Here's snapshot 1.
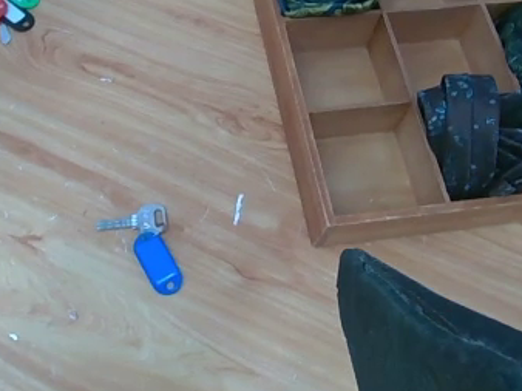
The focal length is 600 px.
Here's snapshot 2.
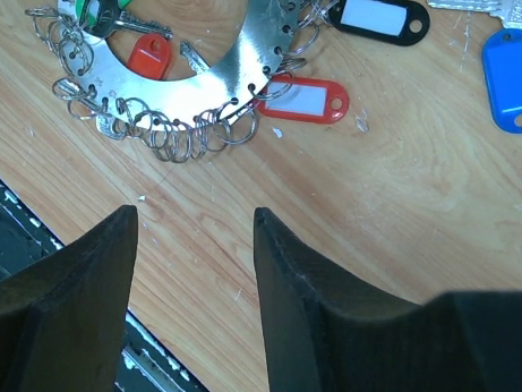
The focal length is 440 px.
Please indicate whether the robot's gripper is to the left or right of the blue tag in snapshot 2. left
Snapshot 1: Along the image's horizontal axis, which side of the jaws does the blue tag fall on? left
